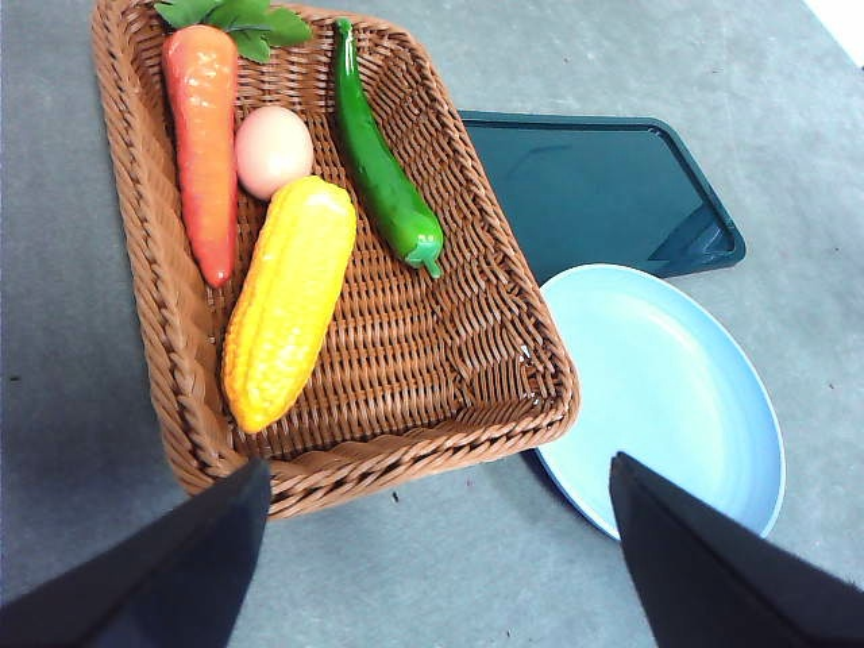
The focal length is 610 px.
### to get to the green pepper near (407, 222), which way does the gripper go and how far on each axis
left: 2.1 centimetres, then up: 0.3 centimetres, then forward: 24.8 centimetres

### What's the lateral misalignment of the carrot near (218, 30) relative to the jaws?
left: 12.2 centimetres

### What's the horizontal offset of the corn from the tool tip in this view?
left: 7.4 centimetres

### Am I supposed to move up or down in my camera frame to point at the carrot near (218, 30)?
up

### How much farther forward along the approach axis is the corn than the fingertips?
16.1 centimetres

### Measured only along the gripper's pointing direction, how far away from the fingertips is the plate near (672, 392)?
28.2 centimetres

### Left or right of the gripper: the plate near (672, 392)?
right

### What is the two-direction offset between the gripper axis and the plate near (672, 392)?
right: 16.1 centimetres, then down: 12.4 centimetres

